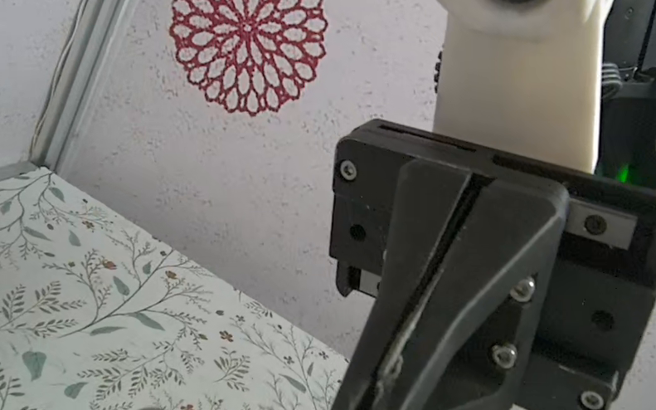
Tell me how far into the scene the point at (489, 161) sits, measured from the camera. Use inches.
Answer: 6.6 inches
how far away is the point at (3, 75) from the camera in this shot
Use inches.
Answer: 25.9 inches
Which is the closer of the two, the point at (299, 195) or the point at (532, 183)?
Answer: the point at (532, 183)
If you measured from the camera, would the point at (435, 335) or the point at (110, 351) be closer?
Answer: the point at (435, 335)
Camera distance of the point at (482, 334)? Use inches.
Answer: 6.2 inches
